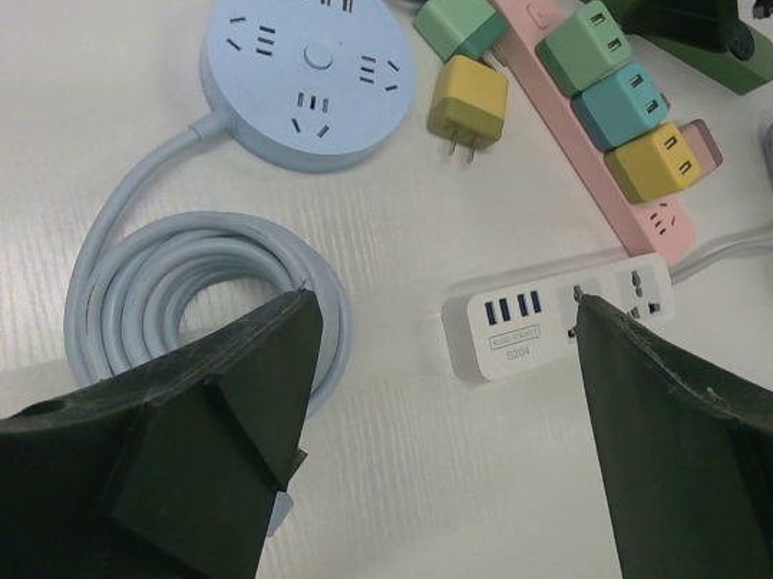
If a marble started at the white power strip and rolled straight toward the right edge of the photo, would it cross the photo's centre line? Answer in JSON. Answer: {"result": "no"}
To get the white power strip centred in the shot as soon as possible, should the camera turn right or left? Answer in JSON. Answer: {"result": "right"}
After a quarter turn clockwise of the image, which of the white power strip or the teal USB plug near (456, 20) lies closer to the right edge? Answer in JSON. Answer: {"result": "the teal USB plug"}
